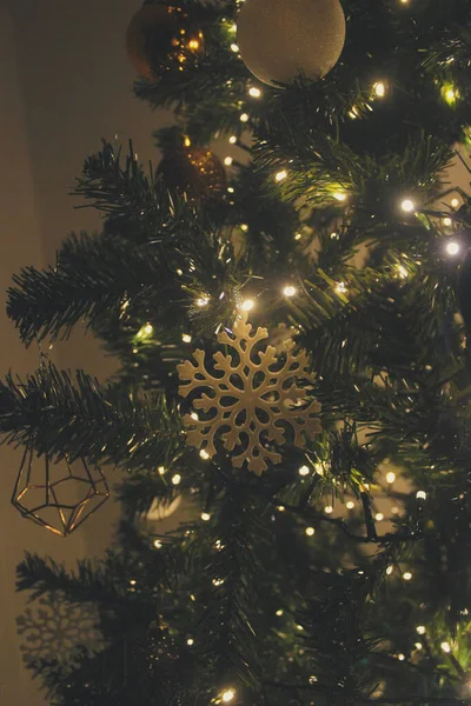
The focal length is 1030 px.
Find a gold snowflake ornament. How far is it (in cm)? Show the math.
Pixel: (249, 398)
Edges: (197, 350), (302, 446)
Size in the image = sqrt((302 - 197)**2 + (446 - 350)**2) = 142 px
True size ~ 9.5 cm
Depth = focal length * true size / size in the image = 1030 * 9.5 / 142 = 68.9 cm
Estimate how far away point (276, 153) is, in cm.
71.1
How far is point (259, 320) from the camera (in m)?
0.81
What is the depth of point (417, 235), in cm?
71.3
